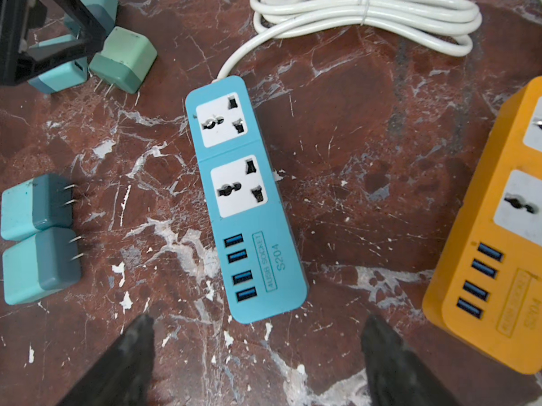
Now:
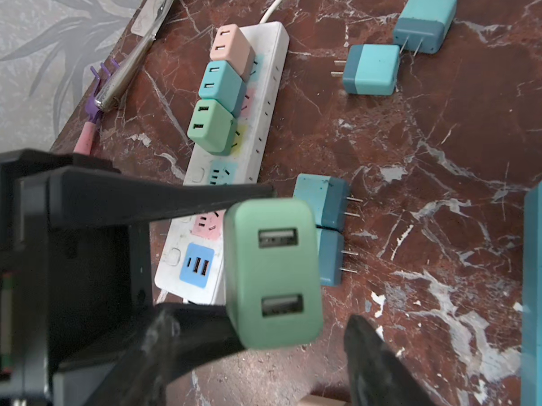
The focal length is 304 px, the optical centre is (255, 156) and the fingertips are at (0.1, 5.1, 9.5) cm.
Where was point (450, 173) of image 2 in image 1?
[147, 126]
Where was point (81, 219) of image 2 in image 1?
out of view
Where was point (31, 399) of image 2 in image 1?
out of view
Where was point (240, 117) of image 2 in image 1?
out of view
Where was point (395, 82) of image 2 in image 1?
[86, 68]
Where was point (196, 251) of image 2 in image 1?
out of view
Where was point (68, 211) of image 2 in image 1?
out of view
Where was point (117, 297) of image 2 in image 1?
out of view
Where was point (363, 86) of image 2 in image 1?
[51, 81]
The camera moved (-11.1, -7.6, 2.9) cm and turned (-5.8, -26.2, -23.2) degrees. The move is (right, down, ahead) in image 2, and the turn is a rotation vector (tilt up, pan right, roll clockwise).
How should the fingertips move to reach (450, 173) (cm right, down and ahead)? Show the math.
Match in image 1: (147, 126)
Lens distortion: small
Corrected for the turn = (147, 126) rotated by (5.8, 26.2, 23.2) degrees = (312, 85)
Parallax in x = 312 - 450 = -138 px
Pixels from centre = 312 - 255 = 57 px
Depth = (focal length × move right - pixels from centre × move ahead) / parallax = (304 × (-11.1) - 57 × 2.9) / (-138) = (-3374.4 - 165.3) / (-138) = -3539.7 / (-138) = 25.6 cm
Right of the camera = (x - centre x) × depth / focal length = (450 - 255) × 25.6 / 304 = 16.4 cm
Down from the camera = (y - centre y) × depth / focal length = (173 - 156) × 25.6 / 304 = 1.4 cm
Offset = (right, down, depth) - fingertips = (16.4, 1.4, 25.6) - (0.1, 5.1, 9.5) = (16.3, -3.7, 16.1) cm
Between the fingers? no
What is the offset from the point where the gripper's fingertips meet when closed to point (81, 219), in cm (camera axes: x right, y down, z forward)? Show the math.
Match in image 1: out of view, so can't triangulate
Estimated depth ≈ 10.7 cm
Right of the camera = (x - centre x) × depth / focal length = (81 - 255) × 10.7 / 304 = -6.1 cm
Down from the camera = (y - centre y) × depth / focal length = (219 - 156) × 10.7 / 304 = 2.2 cm
Offset = (right, down, depth) - fingertips = (-6.1, 2.2, 10.7) - (0.1, 5.1, 9.5) = (-6.2, -2.9, 1.2) cm
Between the fingers? no
